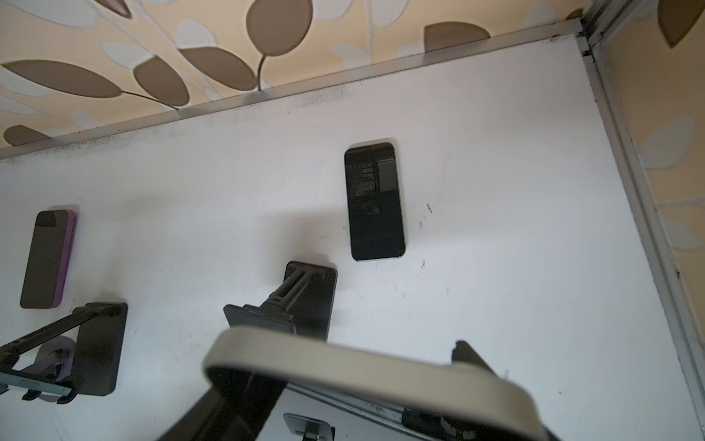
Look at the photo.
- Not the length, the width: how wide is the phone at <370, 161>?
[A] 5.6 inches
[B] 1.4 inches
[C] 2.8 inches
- [C]
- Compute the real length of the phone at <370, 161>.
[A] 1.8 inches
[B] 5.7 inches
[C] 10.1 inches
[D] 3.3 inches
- [B]
